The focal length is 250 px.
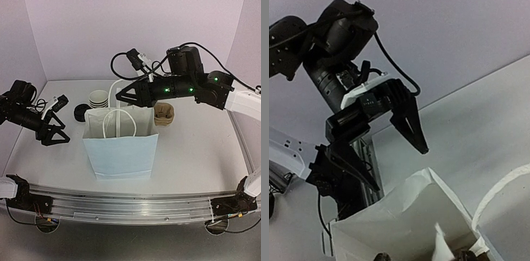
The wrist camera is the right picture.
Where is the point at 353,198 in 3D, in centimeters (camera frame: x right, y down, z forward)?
(-10.9, 15.8, 56.2)

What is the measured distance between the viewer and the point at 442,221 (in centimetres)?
24.6

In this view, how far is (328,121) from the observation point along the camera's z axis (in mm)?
284

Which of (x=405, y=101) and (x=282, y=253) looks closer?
(x=405, y=101)

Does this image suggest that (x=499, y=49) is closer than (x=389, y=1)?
No

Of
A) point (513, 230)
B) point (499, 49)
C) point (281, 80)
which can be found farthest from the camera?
point (499, 49)

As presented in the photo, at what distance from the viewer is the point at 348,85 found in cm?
30.7

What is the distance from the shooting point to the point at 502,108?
0.573 metres

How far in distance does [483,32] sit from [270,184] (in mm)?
779

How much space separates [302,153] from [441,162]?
0.998 ft

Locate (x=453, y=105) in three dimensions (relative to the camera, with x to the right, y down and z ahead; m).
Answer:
(0.147, -0.068, 0.661)

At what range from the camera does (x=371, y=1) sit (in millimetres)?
503

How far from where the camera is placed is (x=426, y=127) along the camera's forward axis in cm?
65.3

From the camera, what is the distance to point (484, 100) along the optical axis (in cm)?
62.2

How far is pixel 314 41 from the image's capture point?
0.296m

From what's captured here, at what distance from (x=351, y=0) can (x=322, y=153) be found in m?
0.340

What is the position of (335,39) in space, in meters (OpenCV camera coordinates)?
(-0.081, -0.112, 0.286)

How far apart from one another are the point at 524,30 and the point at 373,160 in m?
0.574

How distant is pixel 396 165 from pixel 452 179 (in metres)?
0.159

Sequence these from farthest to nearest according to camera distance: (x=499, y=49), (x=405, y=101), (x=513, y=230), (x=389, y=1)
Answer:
(x=499, y=49)
(x=389, y=1)
(x=513, y=230)
(x=405, y=101)

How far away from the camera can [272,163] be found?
71.0 centimetres

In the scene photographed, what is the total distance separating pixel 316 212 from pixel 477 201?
0.419 metres

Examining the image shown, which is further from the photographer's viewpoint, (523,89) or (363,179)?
(523,89)
